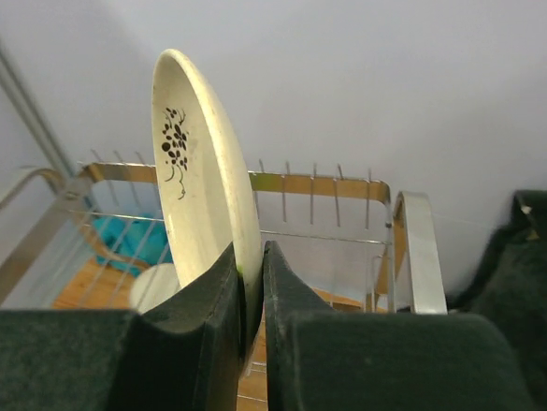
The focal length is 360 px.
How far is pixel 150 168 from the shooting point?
1.432 ft

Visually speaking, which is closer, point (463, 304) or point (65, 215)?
point (65, 215)

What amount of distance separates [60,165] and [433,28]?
720 millimetres

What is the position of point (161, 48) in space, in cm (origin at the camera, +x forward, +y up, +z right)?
(49.4, 21.6, -15.4)

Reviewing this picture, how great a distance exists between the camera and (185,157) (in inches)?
8.38

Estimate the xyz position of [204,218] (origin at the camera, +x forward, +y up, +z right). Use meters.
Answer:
(0.221, -0.008, -0.042)

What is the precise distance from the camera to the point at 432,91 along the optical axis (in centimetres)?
40.4

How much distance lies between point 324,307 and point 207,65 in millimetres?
469

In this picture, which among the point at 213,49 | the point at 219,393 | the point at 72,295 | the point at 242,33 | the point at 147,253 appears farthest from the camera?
the point at 72,295

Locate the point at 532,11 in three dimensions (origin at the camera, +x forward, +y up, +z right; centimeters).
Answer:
(32.6, 17.5, 23.5)

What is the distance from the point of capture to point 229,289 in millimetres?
93

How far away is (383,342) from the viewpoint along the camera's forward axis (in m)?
0.032

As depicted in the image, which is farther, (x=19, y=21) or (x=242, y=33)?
(x=19, y=21)

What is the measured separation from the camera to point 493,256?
50.2 centimetres

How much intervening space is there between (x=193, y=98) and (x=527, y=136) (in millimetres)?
389

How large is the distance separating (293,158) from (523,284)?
32.8 centimetres

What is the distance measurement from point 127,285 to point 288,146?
478 mm

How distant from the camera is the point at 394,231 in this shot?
333mm

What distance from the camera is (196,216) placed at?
0.741 feet

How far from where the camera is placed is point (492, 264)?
1.651 ft

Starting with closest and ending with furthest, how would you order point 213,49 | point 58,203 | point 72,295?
1. point 58,203
2. point 213,49
3. point 72,295

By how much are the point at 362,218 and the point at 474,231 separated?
159mm

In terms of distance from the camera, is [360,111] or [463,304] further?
[463,304]
